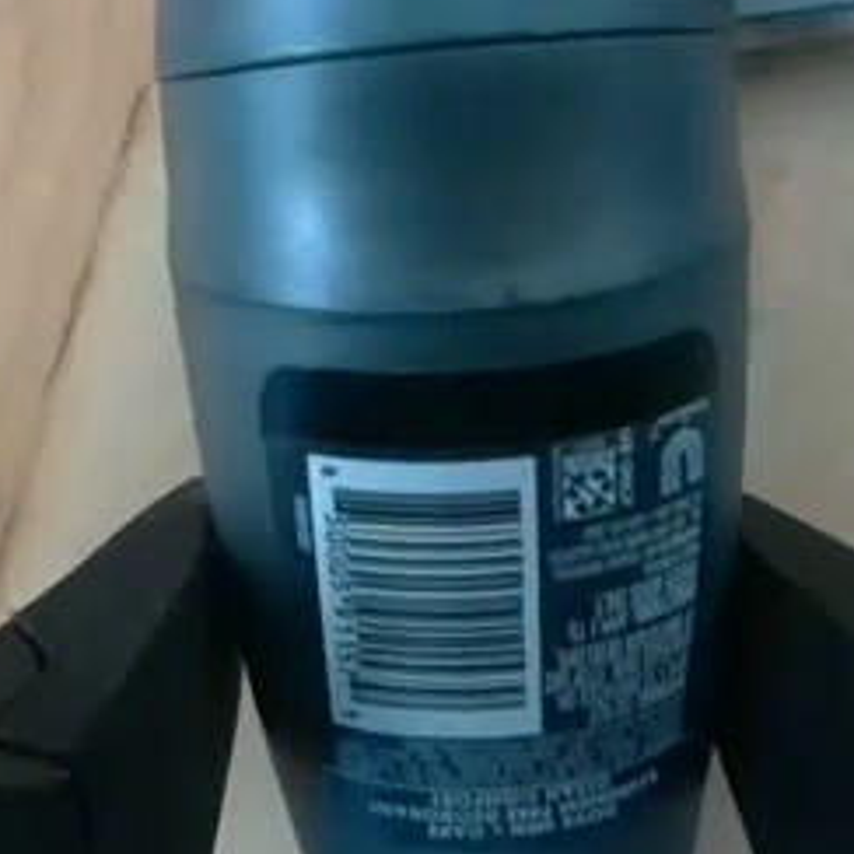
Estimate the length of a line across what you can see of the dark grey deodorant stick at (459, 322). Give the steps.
Physical span ~ 4.0 cm
Edge pixels: (180, 322), (747, 322)
Span in the image = 747 - 180 = 567 px
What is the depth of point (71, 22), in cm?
11.4
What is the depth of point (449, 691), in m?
0.077
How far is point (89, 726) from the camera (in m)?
0.062
